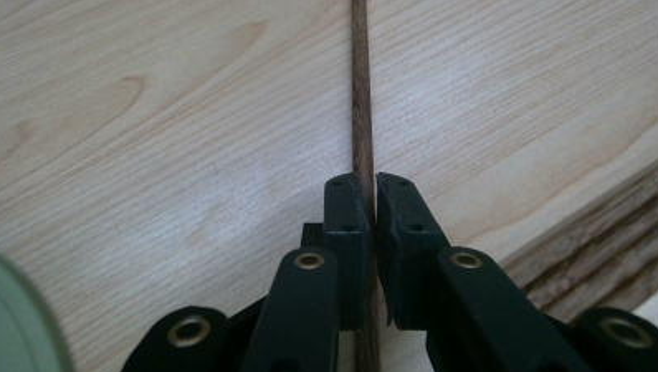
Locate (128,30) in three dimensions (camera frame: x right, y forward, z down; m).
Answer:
(-0.079, 0.140, -0.061)

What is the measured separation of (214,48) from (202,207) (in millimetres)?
63

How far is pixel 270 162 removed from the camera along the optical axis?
12.1 centimetres

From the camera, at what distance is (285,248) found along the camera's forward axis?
0.365ft

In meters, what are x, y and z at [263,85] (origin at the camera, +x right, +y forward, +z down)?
(-0.024, 0.131, -0.037)

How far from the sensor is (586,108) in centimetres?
12.7

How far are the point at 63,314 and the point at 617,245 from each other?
0.541 feet

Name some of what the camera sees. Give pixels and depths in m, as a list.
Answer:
- thin brown wooden stick [361, 101]: 0.128 m
- green bowl [12, 324]: 0.099 m

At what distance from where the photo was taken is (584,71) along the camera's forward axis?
0.435 ft

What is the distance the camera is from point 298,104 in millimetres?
128

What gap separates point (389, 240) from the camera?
0.270ft

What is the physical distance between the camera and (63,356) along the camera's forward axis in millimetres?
99

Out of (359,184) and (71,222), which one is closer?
(359,184)

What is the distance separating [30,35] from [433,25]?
0.158 metres

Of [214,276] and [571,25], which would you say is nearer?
[214,276]

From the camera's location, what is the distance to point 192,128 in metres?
0.126

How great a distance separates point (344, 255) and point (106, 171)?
0.301 feet

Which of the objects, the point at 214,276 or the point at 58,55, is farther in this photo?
the point at 58,55
